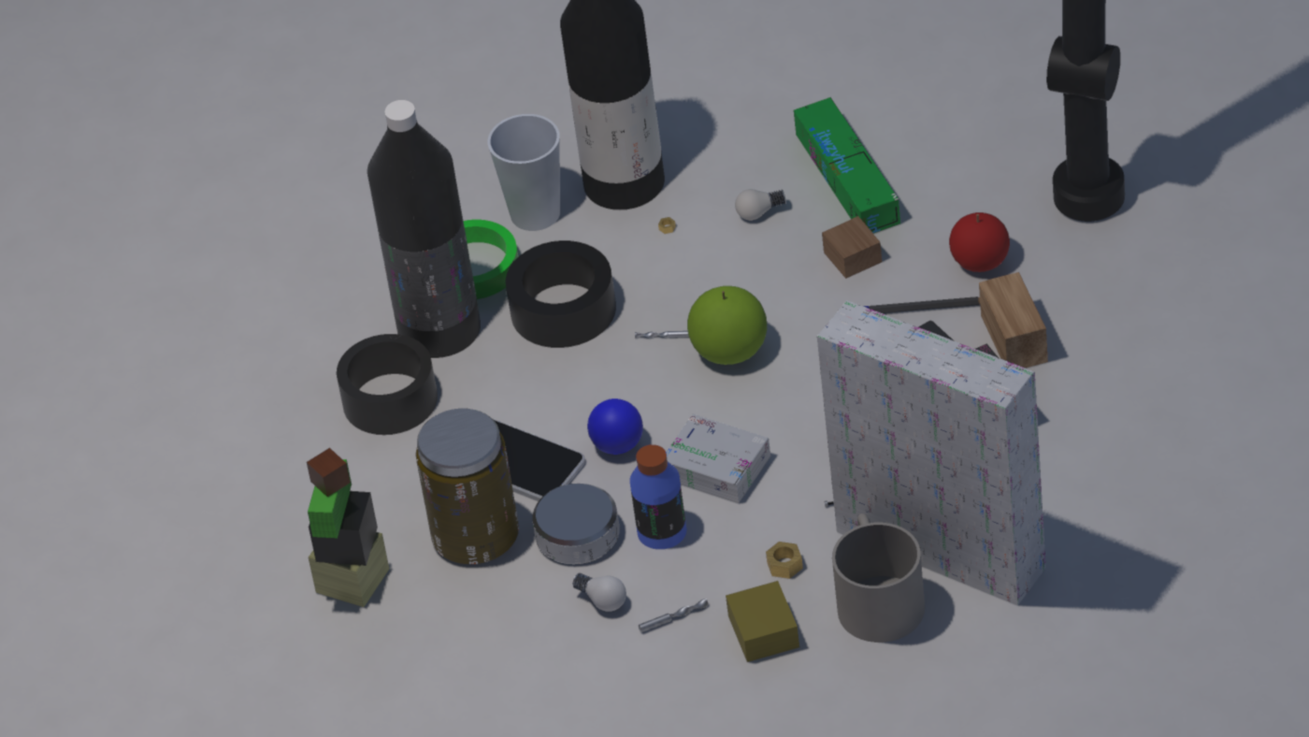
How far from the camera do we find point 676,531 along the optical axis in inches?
188.25

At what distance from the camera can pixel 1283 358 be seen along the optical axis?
4893mm

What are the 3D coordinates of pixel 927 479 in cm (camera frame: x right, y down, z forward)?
(26.3, 10.7, 464.0)

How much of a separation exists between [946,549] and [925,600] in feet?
0.184

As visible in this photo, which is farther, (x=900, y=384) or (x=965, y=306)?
(x=965, y=306)

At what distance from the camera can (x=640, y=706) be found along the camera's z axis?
4.650 m

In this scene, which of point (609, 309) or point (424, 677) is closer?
point (424, 677)

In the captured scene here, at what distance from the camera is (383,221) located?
4888 millimetres

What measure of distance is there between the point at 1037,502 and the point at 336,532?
68.3 centimetres

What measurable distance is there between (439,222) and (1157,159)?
79.3 centimetres

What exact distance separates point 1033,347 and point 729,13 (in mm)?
656

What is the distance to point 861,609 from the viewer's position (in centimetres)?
464.9

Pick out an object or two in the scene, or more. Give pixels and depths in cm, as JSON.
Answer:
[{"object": "block", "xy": [1013, 321], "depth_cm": 489.6}, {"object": "bottle", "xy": [423, 236], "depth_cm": 488.6}]

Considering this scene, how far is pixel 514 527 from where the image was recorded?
4.801 metres

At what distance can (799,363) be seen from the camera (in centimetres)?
495.5

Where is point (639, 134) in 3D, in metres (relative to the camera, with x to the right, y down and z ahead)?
(-0.016, -0.247, 5.073)

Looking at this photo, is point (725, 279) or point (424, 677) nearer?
point (424, 677)

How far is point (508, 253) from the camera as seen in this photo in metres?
5.075
